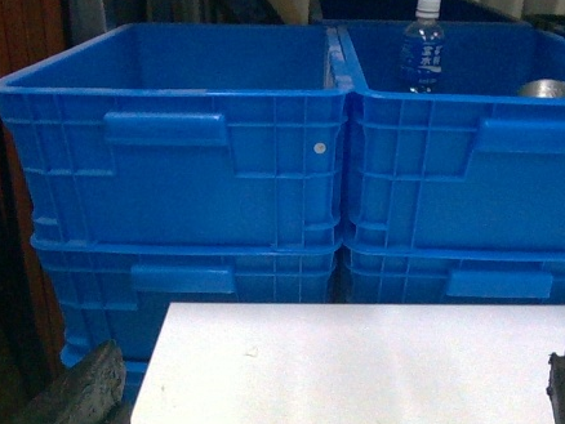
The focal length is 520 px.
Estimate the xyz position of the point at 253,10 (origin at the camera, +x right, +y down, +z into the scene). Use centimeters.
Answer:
(-6.6, -46.6, 124.2)

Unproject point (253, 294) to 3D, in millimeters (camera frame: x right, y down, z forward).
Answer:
(-30, 85, 534)

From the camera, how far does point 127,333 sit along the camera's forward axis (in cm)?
56.7

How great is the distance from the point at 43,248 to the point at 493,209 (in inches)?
17.13

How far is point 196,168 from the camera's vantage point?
473mm

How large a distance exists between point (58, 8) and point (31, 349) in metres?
0.674

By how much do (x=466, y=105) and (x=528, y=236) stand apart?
0.153 m

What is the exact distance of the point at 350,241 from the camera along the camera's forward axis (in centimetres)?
51.7

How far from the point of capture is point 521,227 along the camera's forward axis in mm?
495

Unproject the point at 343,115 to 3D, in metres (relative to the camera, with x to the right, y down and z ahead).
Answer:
(0.054, -0.084, 0.463)

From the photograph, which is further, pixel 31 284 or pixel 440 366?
pixel 31 284

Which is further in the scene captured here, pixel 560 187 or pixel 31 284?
pixel 31 284

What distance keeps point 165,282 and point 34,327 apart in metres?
0.677

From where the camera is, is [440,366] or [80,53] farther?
[80,53]

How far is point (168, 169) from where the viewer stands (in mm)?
475

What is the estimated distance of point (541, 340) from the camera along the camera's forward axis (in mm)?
468

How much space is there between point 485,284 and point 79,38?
65.6 centimetres

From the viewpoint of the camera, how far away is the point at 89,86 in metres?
0.629

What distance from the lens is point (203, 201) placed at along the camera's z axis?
0.490 metres

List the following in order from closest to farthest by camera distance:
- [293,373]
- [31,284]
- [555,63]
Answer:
[293,373]
[555,63]
[31,284]

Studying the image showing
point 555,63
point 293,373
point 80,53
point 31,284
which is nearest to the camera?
point 293,373

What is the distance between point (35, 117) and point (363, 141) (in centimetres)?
28.5

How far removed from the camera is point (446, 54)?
2.659 ft
